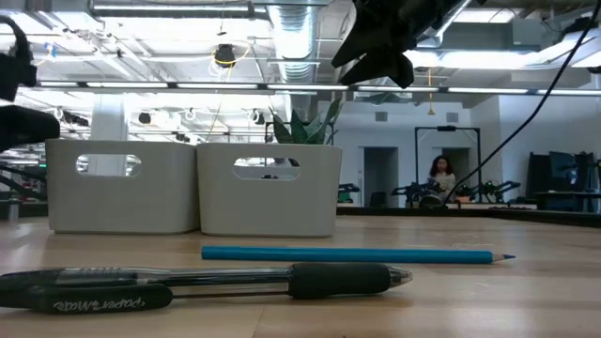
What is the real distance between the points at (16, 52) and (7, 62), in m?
0.025
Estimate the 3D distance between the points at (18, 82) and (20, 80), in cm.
0.2
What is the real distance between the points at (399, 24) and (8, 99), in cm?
39.9
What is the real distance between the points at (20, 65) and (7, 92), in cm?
2.1
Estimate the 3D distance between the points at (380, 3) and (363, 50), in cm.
5.2
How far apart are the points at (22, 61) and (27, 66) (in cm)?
0.9
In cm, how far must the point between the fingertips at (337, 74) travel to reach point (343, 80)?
2.1
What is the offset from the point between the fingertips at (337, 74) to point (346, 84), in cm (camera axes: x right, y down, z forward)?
1.5, 1.0, 1.4
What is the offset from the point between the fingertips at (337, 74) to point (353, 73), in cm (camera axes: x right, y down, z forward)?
2.4, -0.6, 1.7
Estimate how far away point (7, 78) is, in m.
0.211
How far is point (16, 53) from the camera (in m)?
0.227
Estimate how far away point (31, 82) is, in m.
0.227
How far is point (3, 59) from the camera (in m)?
0.206
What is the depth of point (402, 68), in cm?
45.5
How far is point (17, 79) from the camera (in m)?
0.218
